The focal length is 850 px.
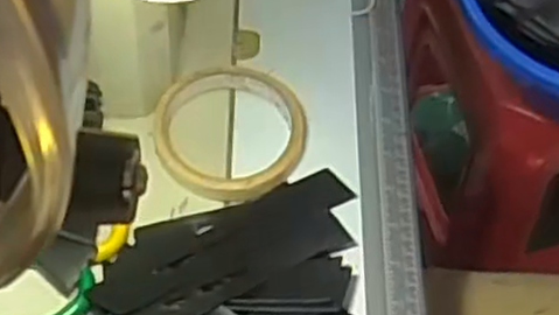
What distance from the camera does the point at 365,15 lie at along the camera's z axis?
0.590 m

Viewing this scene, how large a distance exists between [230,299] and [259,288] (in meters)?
0.017

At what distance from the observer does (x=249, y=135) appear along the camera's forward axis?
59.6 cm

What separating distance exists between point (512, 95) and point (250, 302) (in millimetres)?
504

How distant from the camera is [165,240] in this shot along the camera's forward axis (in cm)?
49.3

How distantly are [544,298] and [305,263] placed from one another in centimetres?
21.6

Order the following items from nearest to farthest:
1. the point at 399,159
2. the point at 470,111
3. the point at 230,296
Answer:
the point at 230,296 → the point at 399,159 → the point at 470,111

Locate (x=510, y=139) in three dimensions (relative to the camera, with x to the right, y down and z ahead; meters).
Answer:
(0.253, -0.020, 0.914)

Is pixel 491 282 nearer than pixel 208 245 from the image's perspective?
No

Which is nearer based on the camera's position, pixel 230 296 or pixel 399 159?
pixel 230 296

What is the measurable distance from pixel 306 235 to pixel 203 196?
67mm

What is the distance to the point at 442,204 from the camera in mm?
978

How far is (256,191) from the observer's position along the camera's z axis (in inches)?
20.10

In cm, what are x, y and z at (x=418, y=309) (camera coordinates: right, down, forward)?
(8.1, 8.9, 49.2)

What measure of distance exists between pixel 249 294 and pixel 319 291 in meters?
0.039

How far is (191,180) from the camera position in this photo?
0.511m

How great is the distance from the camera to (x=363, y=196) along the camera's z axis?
1.687ft

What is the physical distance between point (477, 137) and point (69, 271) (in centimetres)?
56.7

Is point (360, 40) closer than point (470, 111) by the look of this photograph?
Yes

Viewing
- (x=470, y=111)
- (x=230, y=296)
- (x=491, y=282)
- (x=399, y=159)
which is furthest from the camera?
(x=470, y=111)

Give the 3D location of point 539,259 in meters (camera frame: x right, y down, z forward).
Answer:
(0.324, 0.128, 1.036)

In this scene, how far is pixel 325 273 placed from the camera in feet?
1.563

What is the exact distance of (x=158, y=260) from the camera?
481 millimetres
